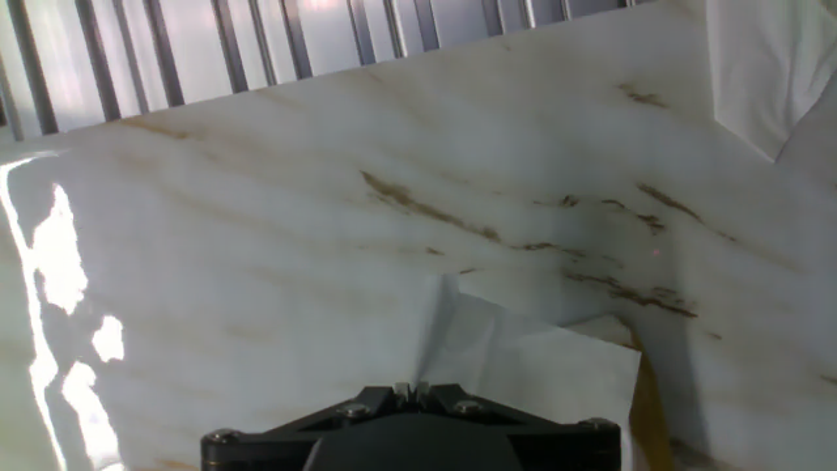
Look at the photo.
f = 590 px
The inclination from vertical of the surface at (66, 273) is 90 deg.
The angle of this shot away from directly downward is 5 deg.
